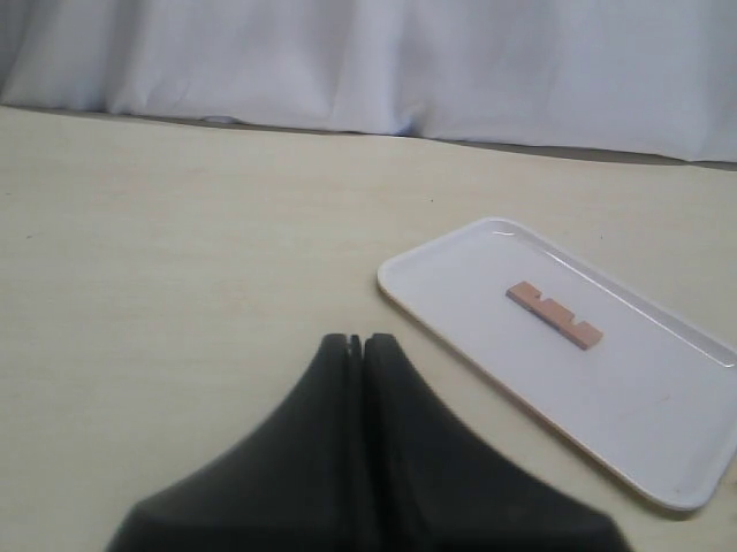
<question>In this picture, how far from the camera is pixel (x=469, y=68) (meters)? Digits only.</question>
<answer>0.661</answer>
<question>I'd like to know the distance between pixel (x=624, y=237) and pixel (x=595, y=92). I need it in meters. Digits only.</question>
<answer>0.212</answer>
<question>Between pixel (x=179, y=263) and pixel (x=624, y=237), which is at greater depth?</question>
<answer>pixel (x=624, y=237)</answer>
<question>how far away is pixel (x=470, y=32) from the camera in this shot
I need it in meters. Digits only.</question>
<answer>0.639</answer>
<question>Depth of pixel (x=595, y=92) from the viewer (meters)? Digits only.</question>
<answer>0.692</answer>
